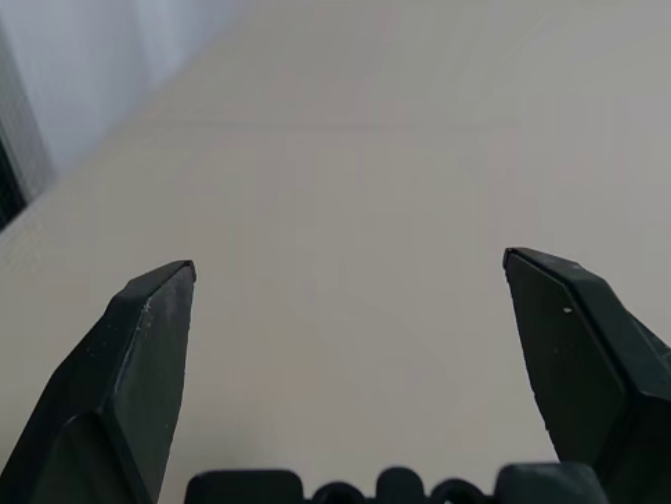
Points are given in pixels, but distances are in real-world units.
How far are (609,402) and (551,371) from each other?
0.019m

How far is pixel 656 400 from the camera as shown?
3.12 inches

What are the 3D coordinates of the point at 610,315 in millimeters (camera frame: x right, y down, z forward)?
(47, 11, 95)

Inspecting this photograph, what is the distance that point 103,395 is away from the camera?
8.0cm

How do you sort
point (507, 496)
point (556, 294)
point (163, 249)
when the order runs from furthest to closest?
point (163, 249) > point (556, 294) > point (507, 496)

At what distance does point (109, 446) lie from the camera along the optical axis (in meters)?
0.082

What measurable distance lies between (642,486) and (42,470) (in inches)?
3.37

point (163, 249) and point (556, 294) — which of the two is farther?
point (163, 249)

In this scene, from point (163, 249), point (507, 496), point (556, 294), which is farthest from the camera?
point (163, 249)

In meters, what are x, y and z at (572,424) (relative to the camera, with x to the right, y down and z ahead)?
(0.041, 0.030, 0.096)

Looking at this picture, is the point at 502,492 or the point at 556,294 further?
the point at 556,294

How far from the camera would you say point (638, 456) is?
0.083 metres

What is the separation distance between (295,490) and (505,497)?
0.024 meters

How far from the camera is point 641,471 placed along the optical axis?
0.273 feet

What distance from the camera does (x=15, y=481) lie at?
0.224 ft

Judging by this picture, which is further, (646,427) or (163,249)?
(163,249)

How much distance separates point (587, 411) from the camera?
0.301ft

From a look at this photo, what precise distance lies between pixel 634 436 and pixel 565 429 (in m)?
0.016

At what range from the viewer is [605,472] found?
0.288 feet

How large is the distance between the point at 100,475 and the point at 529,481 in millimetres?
62

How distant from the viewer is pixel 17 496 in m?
0.066

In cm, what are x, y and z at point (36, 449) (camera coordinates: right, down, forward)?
(-4.0, 2.7, 7.2)
